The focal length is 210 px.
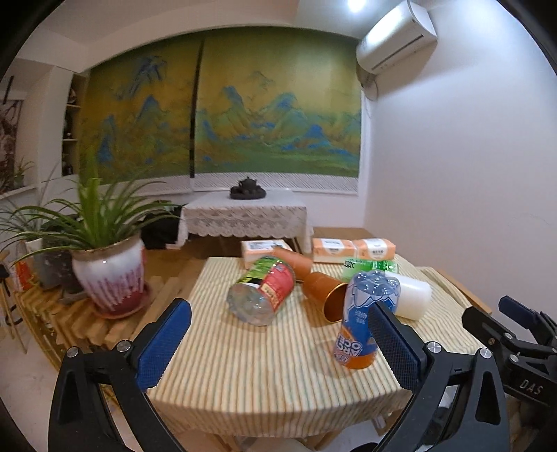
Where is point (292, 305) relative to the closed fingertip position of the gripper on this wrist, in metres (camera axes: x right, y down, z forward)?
(0.024, 0.090, 0.244)

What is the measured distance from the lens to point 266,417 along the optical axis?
17.7cm

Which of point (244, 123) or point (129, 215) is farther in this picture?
point (244, 123)

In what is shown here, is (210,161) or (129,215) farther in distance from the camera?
(210,161)

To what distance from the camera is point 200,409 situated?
0.557ft

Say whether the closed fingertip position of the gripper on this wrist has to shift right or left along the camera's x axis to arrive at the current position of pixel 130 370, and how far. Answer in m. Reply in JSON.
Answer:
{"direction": "left", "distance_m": 0.052}

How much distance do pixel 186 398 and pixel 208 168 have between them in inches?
70.52

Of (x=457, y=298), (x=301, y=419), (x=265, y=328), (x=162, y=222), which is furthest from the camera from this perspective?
(x=162, y=222)

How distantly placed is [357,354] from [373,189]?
5.854 feet

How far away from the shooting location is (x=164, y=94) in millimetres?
1406

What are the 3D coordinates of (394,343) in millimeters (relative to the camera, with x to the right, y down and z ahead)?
(50, 46, 75)

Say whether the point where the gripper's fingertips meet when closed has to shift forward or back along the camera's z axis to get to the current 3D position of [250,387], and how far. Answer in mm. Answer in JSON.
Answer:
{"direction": "forward", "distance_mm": 78}

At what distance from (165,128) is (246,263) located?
172.5 centimetres

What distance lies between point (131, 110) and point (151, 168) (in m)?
0.67

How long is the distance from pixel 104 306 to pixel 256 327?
0.29m

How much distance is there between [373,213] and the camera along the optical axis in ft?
5.80

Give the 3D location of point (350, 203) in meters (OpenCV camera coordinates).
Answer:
(0.662, -0.307, 1.915)

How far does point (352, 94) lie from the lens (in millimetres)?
1559

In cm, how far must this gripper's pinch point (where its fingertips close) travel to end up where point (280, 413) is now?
16.8

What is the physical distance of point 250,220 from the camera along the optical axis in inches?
46.09

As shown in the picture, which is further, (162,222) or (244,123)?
(244,123)

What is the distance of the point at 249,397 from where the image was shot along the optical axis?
194mm

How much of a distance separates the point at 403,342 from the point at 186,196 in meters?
1.94

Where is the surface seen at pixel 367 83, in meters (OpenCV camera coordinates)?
(0.813, -1.421, 1.482)

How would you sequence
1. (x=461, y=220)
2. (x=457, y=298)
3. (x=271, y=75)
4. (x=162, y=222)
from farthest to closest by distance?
(x=271, y=75) → (x=162, y=222) → (x=461, y=220) → (x=457, y=298)

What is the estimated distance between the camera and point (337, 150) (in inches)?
68.50

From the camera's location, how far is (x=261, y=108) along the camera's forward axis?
5.160 feet
